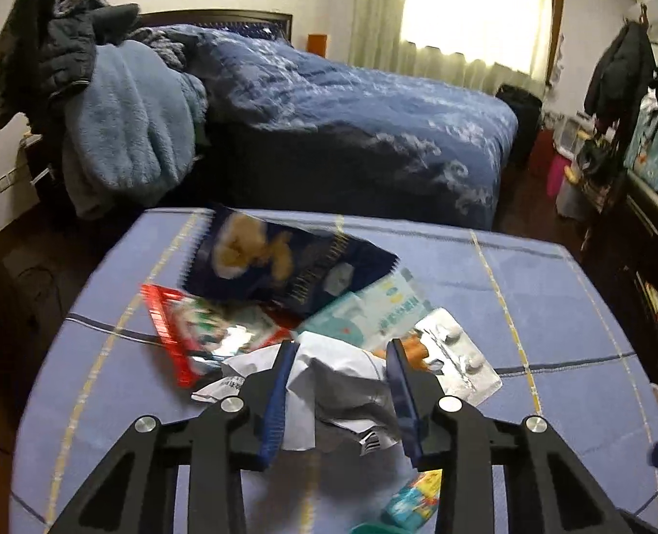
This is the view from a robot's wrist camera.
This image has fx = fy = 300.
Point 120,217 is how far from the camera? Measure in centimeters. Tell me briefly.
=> Point 120,217 is at a depth of 51.1 cm.
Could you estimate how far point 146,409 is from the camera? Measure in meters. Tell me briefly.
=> The estimated depth of point 146,409 from the camera is 0.143 m.
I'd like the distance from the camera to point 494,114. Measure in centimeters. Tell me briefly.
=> Measured from the camera, point 494,114 is 68.8 cm away.
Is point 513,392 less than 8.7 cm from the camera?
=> Nope.
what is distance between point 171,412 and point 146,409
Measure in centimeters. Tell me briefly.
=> The distance from point 171,412 to point 146,409 is 1.8 cm.
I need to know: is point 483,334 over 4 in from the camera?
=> Yep.
